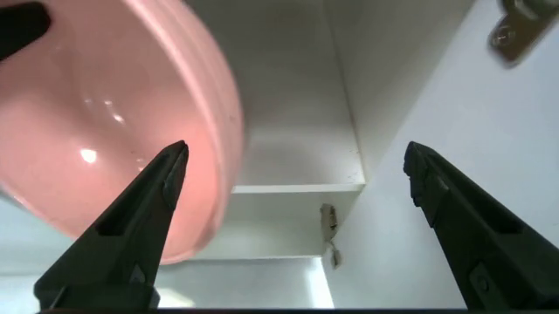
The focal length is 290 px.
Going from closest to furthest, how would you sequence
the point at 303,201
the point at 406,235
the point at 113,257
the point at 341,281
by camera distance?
the point at 113,257
the point at 406,235
the point at 341,281
the point at 303,201

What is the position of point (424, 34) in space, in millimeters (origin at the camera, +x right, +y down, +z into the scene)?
(110, -94, 212)

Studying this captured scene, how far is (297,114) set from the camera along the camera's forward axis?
35.6 cm

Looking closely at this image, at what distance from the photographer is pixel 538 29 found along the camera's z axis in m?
0.124

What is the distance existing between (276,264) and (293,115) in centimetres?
42.3

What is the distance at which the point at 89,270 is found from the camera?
0.062 metres

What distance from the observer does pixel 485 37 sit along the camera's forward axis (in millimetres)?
154

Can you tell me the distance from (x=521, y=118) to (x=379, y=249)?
212mm

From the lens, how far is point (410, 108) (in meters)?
0.235

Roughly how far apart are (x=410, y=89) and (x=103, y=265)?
0.242 m

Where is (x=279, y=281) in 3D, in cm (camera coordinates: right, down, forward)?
(0.3, 27.6, 63.7)

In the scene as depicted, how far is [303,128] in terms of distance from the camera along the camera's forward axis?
0.344m

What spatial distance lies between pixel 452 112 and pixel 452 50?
0.133 feet

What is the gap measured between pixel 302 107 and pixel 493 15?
231mm

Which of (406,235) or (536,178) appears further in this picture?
(406,235)

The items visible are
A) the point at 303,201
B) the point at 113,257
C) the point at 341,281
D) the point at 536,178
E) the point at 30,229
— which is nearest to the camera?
the point at 113,257

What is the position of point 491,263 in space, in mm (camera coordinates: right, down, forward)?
(55, 27, 73)

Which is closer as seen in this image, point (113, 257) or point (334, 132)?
point (113, 257)

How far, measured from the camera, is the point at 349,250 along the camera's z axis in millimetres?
405

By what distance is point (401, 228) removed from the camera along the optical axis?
0.261m

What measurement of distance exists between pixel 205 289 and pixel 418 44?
2.017 feet

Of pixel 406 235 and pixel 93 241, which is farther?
pixel 406 235

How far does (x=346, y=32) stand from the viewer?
0.397m
